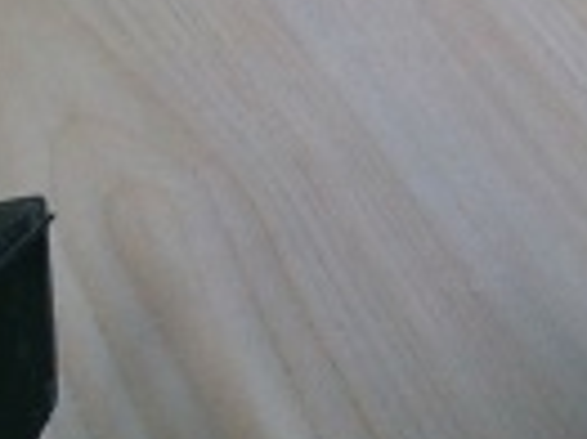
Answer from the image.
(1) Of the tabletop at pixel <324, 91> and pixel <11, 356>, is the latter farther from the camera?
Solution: No
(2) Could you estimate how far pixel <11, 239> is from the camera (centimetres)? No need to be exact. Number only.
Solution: 7
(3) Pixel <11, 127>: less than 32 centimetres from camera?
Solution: Yes
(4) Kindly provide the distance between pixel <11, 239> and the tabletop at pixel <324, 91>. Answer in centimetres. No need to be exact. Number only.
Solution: 8
